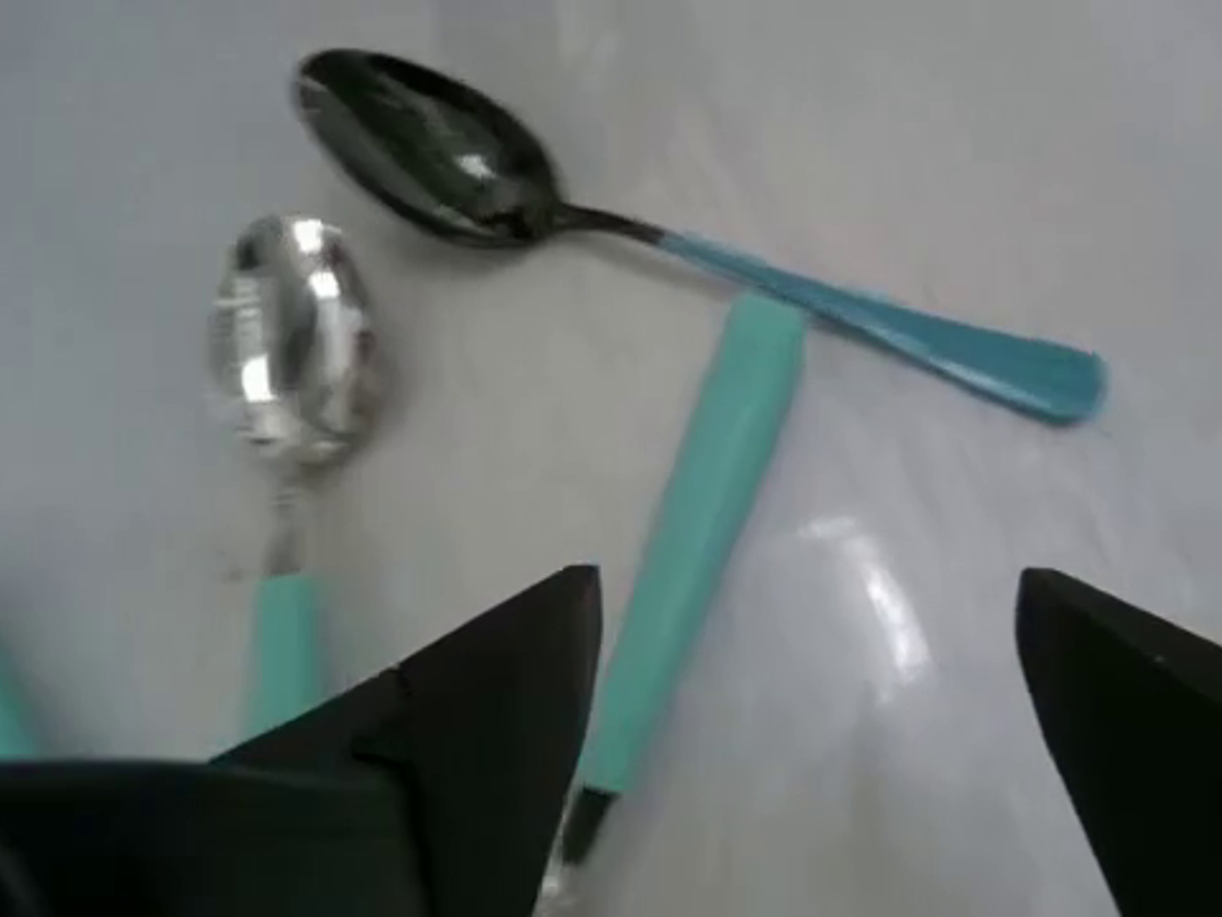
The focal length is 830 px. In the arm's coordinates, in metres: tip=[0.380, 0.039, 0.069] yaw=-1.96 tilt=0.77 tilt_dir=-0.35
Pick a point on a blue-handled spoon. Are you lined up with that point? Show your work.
Blue-handled spoon: pixel (673, 243)
Going straight down, the gripper lands at: (793, 687)
Error right in the picture ≈ -0.028 m
Error up in the picture ≈ 0.106 m
Picture right, in the arm's axes = (cos(yaw), sin(yaw)) = (cos(-1.96), sin(-1.96)) = (-0.379, -0.925)
Picture up, in the arm's axes = (-sin(yaw), cos(yaw)) = (0.925, -0.379)
Move = error right × picture right + error up × picture up = -0.028 × (-0.379, -0.925) + 0.106 × (0.925, -0.379) = (0.109, -0.014) m
Target = tip + move = (0.380, 0.039) + (0.109, -0.014) = (0.489, 0.025) m
Distance to move = √(0.109² + (-0.014)²) = 0.110 m
Lined up (within 0.02 m)? 0.110 ≥ 0.02, so no
